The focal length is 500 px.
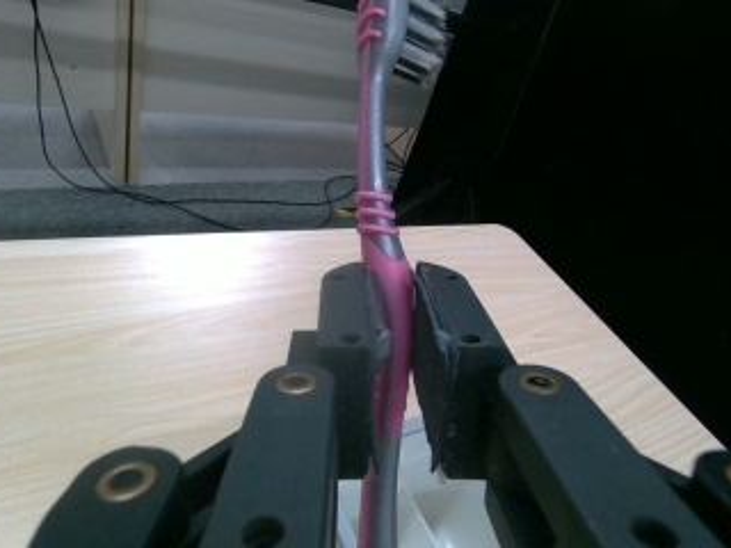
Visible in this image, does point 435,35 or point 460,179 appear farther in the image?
point 460,179

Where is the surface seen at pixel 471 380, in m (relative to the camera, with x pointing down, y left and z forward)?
(0.017, -0.017, 0.079)

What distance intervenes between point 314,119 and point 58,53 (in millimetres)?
791

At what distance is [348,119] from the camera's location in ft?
5.850

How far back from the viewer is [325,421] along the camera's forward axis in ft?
0.207

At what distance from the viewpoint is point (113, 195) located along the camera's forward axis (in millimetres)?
1423

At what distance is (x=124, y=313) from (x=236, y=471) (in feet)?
1.072

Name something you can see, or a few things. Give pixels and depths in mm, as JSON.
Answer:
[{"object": "pink handle", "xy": [384, 284], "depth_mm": 101}]

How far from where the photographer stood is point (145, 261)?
385 mm

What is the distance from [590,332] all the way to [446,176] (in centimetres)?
104.3

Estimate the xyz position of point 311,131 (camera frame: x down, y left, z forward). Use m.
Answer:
(-0.534, 0.202, 1.849)

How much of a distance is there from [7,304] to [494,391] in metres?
0.352

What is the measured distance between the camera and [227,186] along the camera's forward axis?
65.28 inches

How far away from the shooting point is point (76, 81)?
119.4cm

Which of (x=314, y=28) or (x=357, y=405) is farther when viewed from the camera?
(x=314, y=28)

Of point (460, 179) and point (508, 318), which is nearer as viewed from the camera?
point (508, 318)

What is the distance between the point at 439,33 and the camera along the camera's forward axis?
13.1cm

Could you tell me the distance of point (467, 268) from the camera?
1.755 feet
